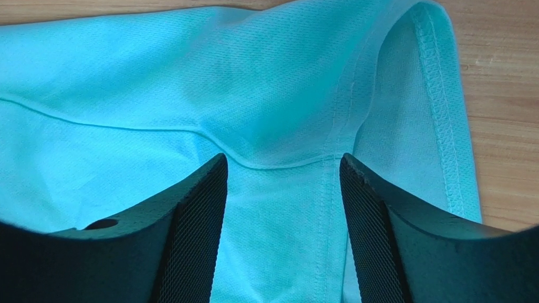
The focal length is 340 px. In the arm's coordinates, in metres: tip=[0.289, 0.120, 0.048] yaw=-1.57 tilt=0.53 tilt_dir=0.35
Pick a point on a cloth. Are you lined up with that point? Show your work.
Cloth: at (105, 100)
Where the gripper would land: (297, 130)
Gap right in the image ≈ -0.112 m
Gap up in the image ≈ 0.010 m
Image right, in the arm's axes = (cos(yaw), sin(yaw)) = (cos(-1.57), sin(-1.57)) = (0.001, -1.000)
Image up, in the arm's axes = (-sin(yaw), cos(yaw)) = (1.000, 0.001)
Move = gap right × image right + gap up × image up = -0.112 × (0.001, -1.000) + 0.010 × (1.000, 0.001) = (0.010, 0.112) m
Goal = tip + move = (0.289, 0.120) + (0.010, 0.112) = (0.299, 0.232) m
Length of the move = √(0.010² + 0.112²) = 0.112 m
Lined up (within 0.02 m)? 0.112 ≥ 0.02, so no
